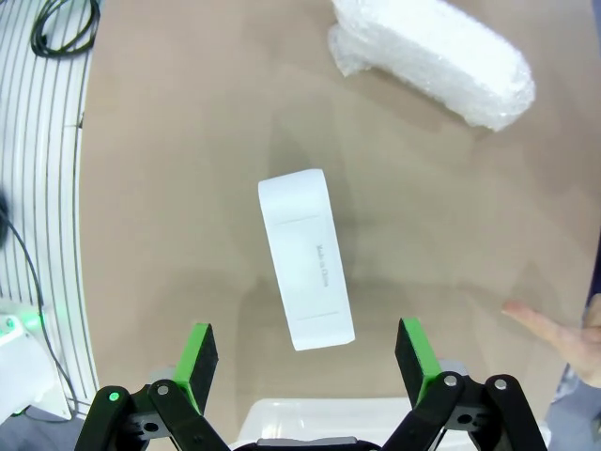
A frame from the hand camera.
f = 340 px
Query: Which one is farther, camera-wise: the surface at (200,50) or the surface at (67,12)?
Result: surface at (67,12)
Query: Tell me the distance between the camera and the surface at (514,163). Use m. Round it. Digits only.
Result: 0.29
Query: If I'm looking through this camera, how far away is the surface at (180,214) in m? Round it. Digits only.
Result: 0.30
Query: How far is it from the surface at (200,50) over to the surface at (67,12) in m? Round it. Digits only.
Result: 0.36
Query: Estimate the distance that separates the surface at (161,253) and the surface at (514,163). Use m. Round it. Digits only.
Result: 0.36
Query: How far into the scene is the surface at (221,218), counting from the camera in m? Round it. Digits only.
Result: 0.30
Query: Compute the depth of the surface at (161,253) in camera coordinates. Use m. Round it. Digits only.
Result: 0.31
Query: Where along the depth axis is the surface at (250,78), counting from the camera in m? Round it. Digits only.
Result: 0.28
